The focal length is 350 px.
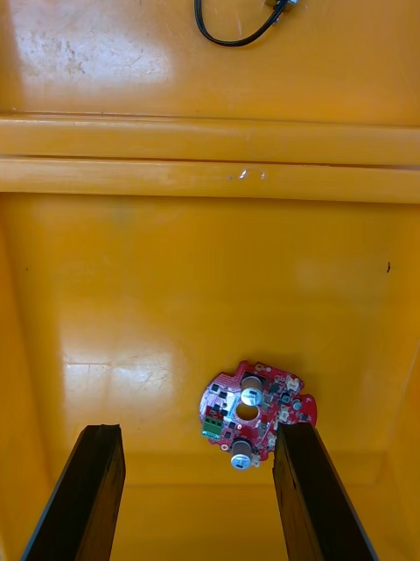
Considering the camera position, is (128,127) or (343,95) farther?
(343,95)

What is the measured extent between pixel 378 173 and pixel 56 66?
17.7cm

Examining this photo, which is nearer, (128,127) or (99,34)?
(128,127)

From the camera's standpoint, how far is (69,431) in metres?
0.28

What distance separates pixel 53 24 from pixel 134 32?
0.140 feet

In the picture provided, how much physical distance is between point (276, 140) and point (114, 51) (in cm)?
11.0

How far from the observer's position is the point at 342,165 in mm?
153

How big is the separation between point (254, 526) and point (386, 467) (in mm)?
124

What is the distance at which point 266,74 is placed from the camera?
0.19 metres

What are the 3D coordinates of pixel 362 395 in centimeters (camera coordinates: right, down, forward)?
(13.0, 10.0, 27.6)

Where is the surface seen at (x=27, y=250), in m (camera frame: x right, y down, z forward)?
(-0.114, -0.014, 0.224)

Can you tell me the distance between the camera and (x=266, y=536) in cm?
28.4

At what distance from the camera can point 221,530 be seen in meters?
0.29

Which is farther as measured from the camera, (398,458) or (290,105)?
(398,458)

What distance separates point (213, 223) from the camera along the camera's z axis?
0.22m

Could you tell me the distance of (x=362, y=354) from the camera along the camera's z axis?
0.26 meters

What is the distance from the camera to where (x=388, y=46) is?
7.46 inches

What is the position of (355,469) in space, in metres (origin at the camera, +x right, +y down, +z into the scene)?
(0.138, 0.177, 0.306)

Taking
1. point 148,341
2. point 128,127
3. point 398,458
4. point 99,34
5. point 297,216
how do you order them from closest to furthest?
point 128,127 < point 99,34 < point 297,216 < point 148,341 < point 398,458

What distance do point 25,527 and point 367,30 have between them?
42.1 centimetres

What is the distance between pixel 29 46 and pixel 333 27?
16.6 cm

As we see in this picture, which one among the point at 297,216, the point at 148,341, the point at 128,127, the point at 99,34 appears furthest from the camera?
the point at 148,341

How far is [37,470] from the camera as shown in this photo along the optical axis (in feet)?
0.93
